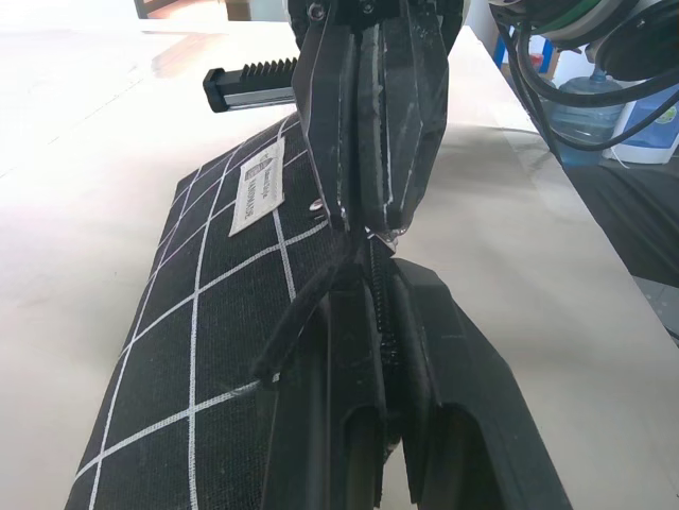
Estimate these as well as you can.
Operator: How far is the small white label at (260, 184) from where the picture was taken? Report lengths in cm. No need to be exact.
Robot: about 17 centimeters
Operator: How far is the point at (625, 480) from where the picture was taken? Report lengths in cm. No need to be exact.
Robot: about 14 centimeters
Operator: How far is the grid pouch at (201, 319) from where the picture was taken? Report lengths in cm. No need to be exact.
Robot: about 14 centimeters
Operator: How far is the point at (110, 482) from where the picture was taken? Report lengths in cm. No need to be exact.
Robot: about 12 centimeters
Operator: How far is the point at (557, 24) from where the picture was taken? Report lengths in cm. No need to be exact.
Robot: about 23 centimeters
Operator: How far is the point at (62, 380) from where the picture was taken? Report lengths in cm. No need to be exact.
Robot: about 18 centimeters
